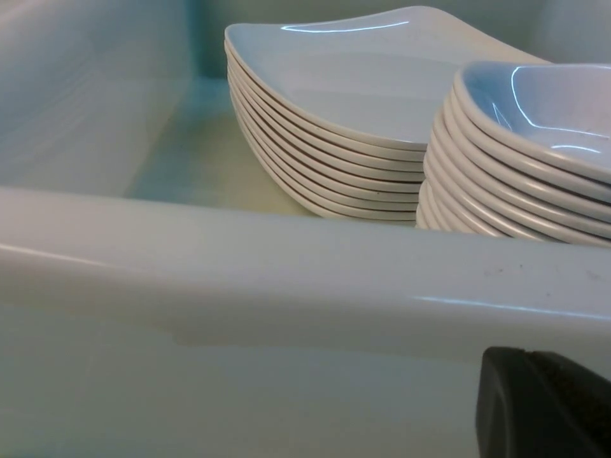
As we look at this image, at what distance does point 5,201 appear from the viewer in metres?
0.124

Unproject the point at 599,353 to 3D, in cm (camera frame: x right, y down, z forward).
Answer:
(5.6, 2.4, 10.9)

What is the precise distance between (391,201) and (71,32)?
0.191 metres

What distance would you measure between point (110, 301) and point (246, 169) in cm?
33.6

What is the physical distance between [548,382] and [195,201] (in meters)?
0.330

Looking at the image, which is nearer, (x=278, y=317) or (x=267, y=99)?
(x=278, y=317)

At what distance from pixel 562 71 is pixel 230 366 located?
0.220 meters

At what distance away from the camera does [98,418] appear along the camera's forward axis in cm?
18.1

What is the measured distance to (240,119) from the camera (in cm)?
39.8

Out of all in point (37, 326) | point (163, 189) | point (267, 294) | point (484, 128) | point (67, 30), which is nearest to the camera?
point (267, 294)

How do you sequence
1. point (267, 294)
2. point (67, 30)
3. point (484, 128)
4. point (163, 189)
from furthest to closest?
point (163, 189) → point (67, 30) → point (484, 128) → point (267, 294)

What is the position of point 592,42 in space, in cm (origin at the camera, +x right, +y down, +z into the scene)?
(20.3, -13.3, 40.9)

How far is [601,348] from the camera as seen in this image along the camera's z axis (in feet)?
0.353

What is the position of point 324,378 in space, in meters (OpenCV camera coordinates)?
(0.005, 0.038, 0.145)

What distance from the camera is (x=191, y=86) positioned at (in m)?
0.562

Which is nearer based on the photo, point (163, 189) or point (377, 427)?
point (377, 427)

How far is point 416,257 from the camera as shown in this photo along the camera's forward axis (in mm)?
115

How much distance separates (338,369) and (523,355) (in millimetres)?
48

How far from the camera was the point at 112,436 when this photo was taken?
188 millimetres

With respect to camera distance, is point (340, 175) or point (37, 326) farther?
point (340, 175)

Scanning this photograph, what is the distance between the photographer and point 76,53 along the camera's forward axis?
0.986 ft

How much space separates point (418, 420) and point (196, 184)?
301mm

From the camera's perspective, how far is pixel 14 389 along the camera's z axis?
17.5 cm
